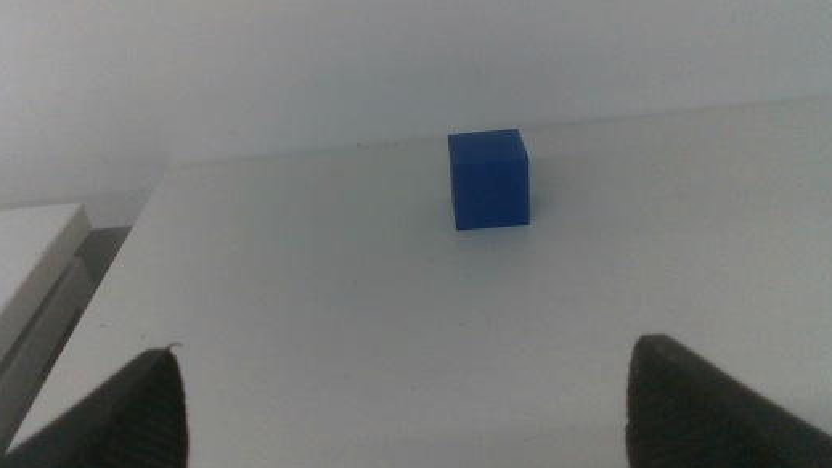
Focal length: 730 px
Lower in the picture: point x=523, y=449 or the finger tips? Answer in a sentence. In the picture, point x=523, y=449 appears lower than the finger tips.
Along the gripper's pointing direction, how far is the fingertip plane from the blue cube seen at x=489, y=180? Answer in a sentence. Moving straight along its axis, the tool tip reaches the level of the blue cube seen at x=489, y=180 after 363 millimeters.
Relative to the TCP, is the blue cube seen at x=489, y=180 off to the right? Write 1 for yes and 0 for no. 1
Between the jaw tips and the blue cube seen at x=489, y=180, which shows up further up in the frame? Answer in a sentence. The blue cube seen at x=489, y=180 is further up in the frame.
